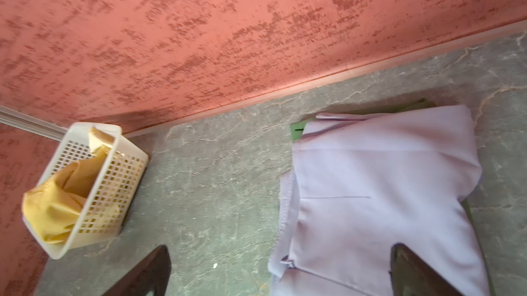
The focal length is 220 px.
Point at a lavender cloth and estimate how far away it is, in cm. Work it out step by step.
Pixel: (377, 184)
Edge pixels: (279, 231), (466, 217)
Apparent size = √((466 - 279)² + (231 - 217)²) = 188 px
True size ≈ 18.7 cm
Depth = focal length × true size / apparent size = 220 × 18.7 / 188 = 21.9 cm
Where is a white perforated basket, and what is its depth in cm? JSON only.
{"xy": [99, 223], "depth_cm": 48.2}
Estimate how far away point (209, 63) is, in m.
0.410
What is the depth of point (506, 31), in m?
0.289
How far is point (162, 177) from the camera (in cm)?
53.2
